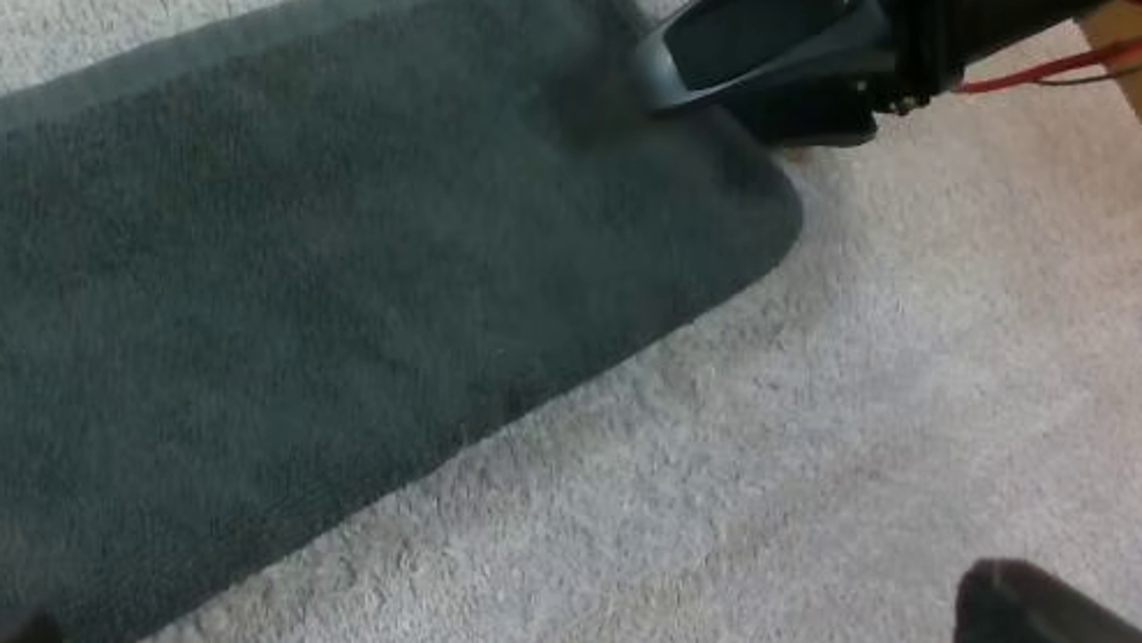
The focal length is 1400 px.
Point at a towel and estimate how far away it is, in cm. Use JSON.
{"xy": [253, 318], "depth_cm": 38.0}
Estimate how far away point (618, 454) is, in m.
0.417
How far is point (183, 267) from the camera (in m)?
0.377
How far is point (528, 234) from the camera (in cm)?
43.5
